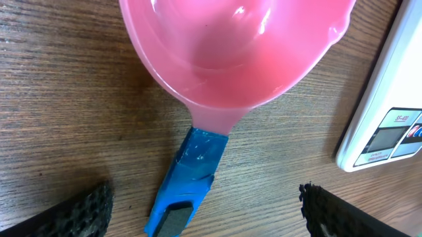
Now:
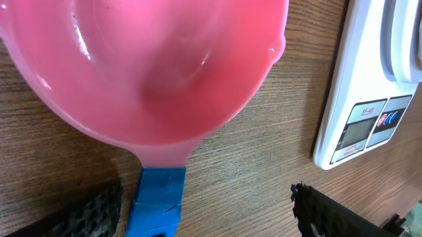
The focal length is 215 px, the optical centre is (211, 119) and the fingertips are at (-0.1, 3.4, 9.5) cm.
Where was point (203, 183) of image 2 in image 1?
[230, 162]
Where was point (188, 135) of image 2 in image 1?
[238, 103]
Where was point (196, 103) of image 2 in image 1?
[245, 75]
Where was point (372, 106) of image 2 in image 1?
[407, 114]
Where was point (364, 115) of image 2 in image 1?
[397, 122]
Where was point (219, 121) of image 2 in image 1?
[268, 95]
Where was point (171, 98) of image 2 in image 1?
[220, 68]
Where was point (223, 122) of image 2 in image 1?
[270, 97]
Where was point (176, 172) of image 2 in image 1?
[219, 139]
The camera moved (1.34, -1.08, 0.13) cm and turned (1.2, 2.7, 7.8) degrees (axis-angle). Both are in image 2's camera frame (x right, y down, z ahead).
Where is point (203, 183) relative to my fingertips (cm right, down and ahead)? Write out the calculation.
Same point in image 1: (230, 162)
Lens distortion: small
Without the rotation = (230, 162) rotated by (-1.2, -2.7, -7.8) degrees = (226, 164)
Parallax in x = 226 - 203 = 23 px
Pixels from centre = 226 - 211 = 15 px
Depth = (focal length · move right - pixels from centre · move ahead) / parallax = (215 · 1.34 - 15 · 0.13) / 23 = (288.1 - 1.95) / 23 = 286.15 / 23 = 12.4 cm
Right of the camera = (x - centre x) · depth / focal length = (203 - 211) · 12.4 / 215 = -0.5 cm
Down from the camera = (y - centre y) · depth / focal length = (183 - 119) · 12.4 / 215 = 3.7 cm
From the fingertips = (right, down, depth) - fingertips = (-0.5, 3.7, 12.4) - (-0.1, 3.4, 9.5) = (-0.4, 0.3, 2.9) cm
If I closed now, would that point be between the fingertips? no
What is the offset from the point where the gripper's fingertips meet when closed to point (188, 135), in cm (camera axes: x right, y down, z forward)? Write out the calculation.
Same point in image 1: (238, 103)
Lens distortion: small
Without the rotation = (238, 103) rotated by (-1.2, -2.7, -7.8) degrees = (226, 105)
Parallax in x = 226 - 188 = 38 px
Pixels from centre = 226 - 211 = 15 px
Depth = (focal length · move right - pixels from centre · move ahead) / parallax = (215 · 1.34 - 15 · 0.13) / 38 = (288.1 - 1.95) / 38 = 286.15 / 38 = 7.5 cm
Right of the camera = (x - centre x) · depth / focal length = (188 - 211) · 7.5 / 215 = -0.8 cm
Down from the camera = (y - centre y) · depth / focal length = (135 - 119) · 7.5 / 215 = 0.6 cm
From the fingertips = (right, down, depth) - fingertips = (-0.8, 0.6, 7.5) - (-0.1, 3.4, 9.5) = (-0.7, -2.8, -2.0) cm
If I closed now, would that point be between the fingertips? no
